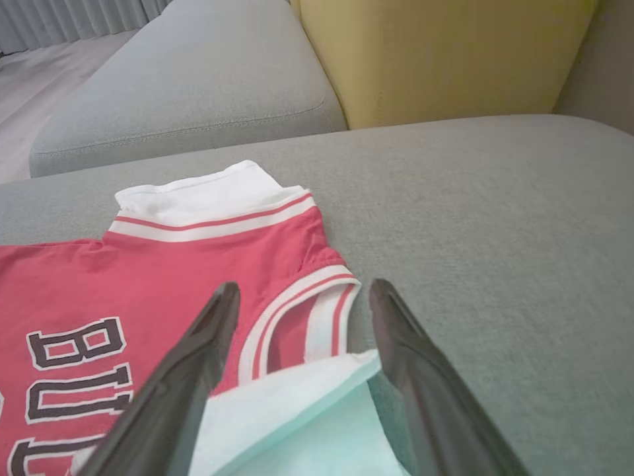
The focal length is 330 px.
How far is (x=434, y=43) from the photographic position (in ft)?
1.437

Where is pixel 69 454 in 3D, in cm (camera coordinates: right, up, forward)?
(-12.2, -10.6, 14.2)

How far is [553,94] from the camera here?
0.509 m

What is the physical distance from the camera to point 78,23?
297.1cm

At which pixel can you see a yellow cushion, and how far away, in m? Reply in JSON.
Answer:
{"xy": [438, 52], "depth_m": 0.445}

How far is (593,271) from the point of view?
21.1 centimetres

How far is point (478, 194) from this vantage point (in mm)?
274

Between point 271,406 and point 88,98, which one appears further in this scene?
point 88,98

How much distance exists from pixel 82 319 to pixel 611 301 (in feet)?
1.071

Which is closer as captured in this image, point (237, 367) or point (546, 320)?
point (237, 367)

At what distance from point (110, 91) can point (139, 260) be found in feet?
1.755

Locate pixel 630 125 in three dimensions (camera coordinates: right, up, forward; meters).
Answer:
(0.402, 0.144, 0.431)

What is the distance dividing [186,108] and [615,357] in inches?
23.37

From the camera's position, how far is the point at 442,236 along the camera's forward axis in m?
0.237

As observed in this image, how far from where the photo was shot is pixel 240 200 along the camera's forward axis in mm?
259

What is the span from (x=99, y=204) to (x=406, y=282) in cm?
28.2

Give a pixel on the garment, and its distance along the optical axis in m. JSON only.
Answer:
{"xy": [174, 271], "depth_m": 0.218}

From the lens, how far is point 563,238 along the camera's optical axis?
0.234 meters

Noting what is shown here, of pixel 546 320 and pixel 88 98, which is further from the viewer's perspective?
pixel 88 98
